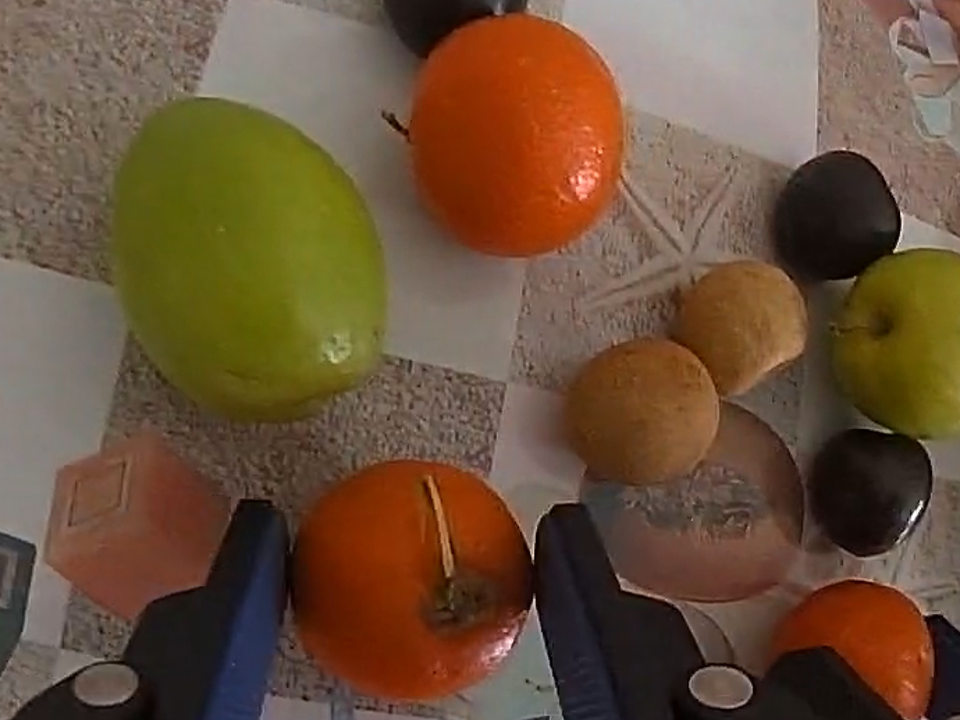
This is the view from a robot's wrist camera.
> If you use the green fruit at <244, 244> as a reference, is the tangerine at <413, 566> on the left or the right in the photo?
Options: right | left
right
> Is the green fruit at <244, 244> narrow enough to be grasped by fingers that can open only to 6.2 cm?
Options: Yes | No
Yes
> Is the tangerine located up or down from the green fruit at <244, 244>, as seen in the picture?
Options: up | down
down
